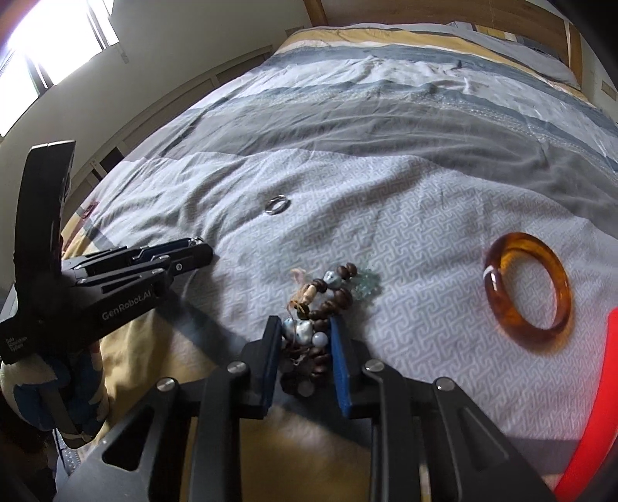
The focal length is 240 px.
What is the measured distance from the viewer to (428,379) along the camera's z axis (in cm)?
9.3

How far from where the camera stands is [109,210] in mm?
313

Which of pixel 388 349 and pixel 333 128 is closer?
pixel 388 349

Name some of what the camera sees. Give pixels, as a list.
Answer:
- amber bangle (528, 287)

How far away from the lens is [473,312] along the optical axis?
10.4cm

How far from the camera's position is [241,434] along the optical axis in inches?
3.96

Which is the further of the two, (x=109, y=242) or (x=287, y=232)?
(x=109, y=242)

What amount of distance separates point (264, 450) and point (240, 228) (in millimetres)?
160

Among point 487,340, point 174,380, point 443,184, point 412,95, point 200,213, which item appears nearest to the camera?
point 174,380

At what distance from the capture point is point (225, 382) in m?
0.066

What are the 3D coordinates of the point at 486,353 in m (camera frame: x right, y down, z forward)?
(0.094, 0.049, 0.090)

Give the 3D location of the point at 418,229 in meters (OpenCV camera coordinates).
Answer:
(0.073, -0.020, 0.141)

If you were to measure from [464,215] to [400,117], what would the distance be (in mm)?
162

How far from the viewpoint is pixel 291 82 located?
1.473 ft

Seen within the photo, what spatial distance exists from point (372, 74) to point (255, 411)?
544 millimetres

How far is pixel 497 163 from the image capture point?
0.154 metres

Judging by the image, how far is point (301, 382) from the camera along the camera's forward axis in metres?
0.104

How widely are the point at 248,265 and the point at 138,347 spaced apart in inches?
4.68
